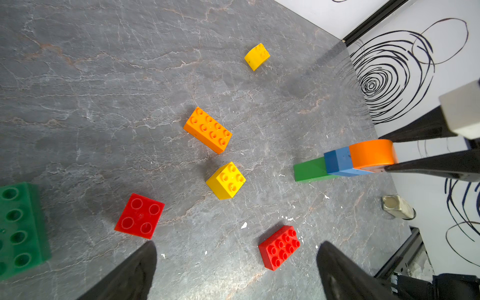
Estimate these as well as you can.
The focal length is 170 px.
From the viewpoint of this photo, the green brick @ (310,171) is 29.8 cm away.
The lateral move that lines the hand up with the green brick @ (310,171) is 12.9 cm right.
